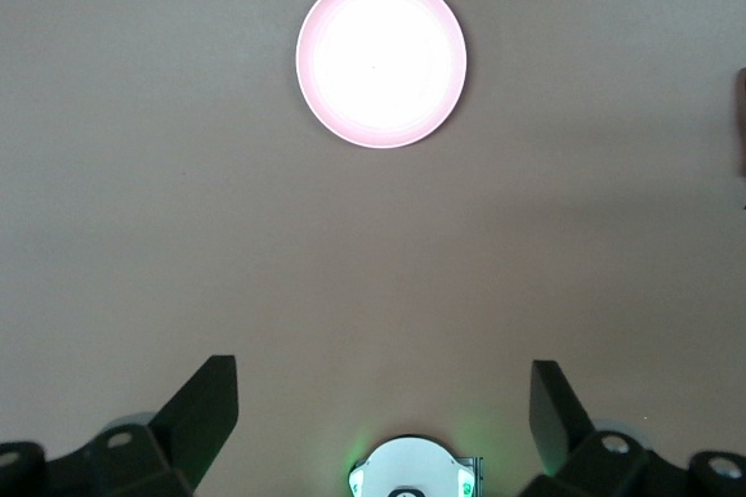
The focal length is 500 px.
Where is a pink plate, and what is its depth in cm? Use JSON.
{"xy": [382, 50], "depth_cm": 59.4}
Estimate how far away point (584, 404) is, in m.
0.716
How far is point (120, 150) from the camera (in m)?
0.641
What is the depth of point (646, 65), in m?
0.594
